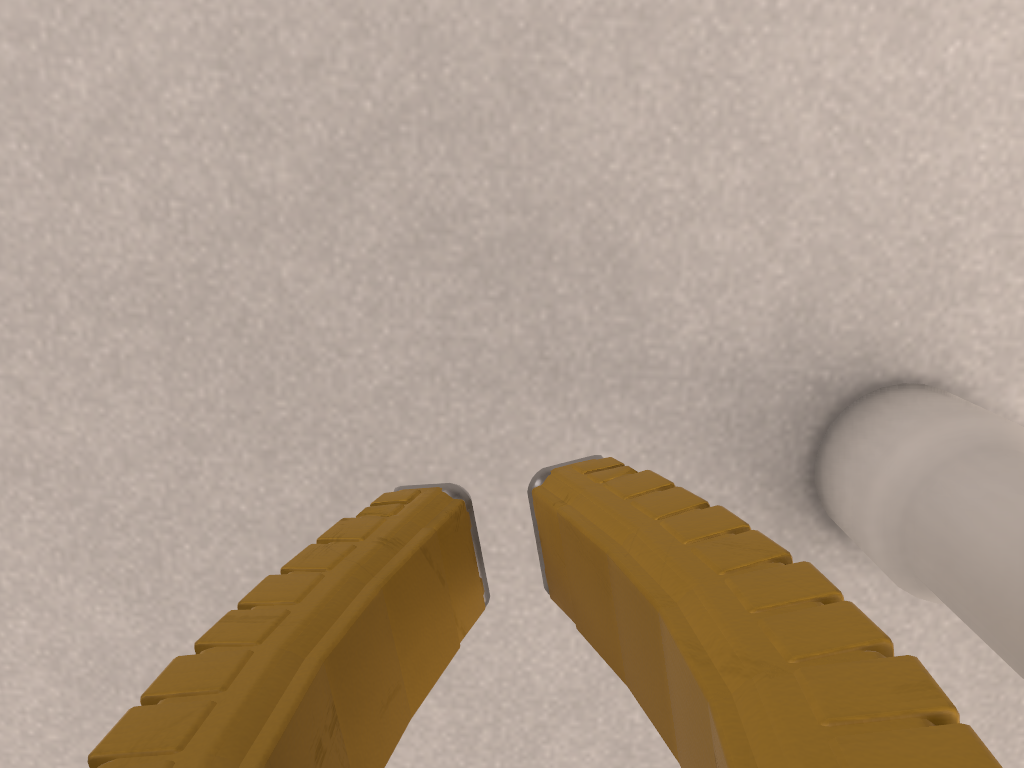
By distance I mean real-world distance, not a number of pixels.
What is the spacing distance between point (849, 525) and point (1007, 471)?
66 millimetres

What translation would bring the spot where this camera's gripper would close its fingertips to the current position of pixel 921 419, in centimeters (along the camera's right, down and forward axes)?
(14.5, -2.0, 10.8)

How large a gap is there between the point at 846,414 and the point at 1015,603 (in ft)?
0.380

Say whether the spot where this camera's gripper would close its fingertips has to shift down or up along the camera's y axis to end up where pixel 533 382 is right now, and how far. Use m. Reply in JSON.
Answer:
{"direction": "up", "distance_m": 0.033}

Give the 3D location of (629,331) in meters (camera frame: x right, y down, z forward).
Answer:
(0.046, -0.021, 0.306)

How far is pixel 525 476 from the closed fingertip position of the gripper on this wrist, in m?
0.156

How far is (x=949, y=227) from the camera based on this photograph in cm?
29.6

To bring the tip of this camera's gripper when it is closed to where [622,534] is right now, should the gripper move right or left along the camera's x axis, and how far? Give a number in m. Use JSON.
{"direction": "right", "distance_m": 0.019}

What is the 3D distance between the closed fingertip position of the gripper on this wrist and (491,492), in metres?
0.158

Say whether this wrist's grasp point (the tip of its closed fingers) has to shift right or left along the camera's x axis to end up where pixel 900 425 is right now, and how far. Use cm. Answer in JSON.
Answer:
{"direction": "right", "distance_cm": 14.0}

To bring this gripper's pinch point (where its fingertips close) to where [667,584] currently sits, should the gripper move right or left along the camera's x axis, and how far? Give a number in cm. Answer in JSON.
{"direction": "right", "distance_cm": 2.3}

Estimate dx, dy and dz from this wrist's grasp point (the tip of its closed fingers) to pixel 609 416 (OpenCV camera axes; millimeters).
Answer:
(40, -20, 149)

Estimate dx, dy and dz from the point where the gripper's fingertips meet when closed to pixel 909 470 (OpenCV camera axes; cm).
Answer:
(13.5, -0.4, 9.6)

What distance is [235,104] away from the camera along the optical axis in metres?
0.286

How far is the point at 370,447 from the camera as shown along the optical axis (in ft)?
1.044

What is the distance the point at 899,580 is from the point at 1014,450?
0.059 metres

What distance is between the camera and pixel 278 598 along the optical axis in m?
0.121

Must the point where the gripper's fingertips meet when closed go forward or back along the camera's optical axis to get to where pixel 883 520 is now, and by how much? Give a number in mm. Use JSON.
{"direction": "forward", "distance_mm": 101}

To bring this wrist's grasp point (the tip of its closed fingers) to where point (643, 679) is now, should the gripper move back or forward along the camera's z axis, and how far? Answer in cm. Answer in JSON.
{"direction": "back", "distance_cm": 4.6}

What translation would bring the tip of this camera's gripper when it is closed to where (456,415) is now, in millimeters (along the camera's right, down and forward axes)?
(-22, -20, 150)
